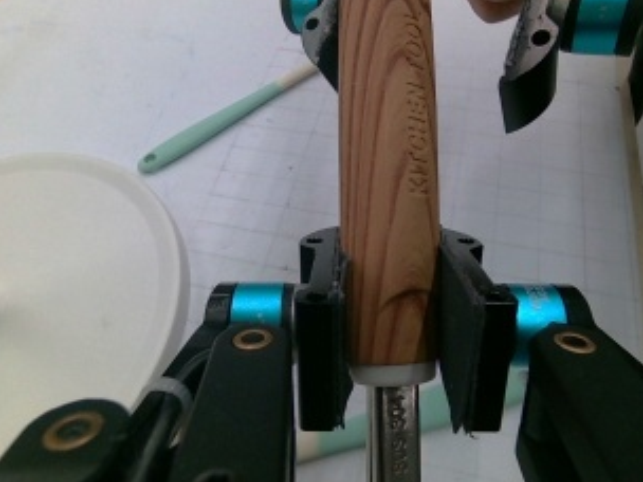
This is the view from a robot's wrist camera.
Q: Say the depth of the spot at pixel [229, 273]. In centimetres, please. Roughly is fine.
A: 25
Q: Say the depth of the spot at pixel [295, 316]. In centimetres, please. Roughly is fine.
A: 8
Q: Say the depth of the spot at pixel [578, 199]. In centimetres, please. Roughly is fine.
A: 26
Q: Say the depth of the spot at pixel [252, 339]. In centimetres, please. Roughly is fine.
A: 7
Q: Say the depth of the spot at pixel [445, 104]. In centimetres, please. Roughly is fine.
A: 30
Q: Say the depth of the spot at pixel [366, 263]. In centimetres, please. Roughly is fine.
A: 9
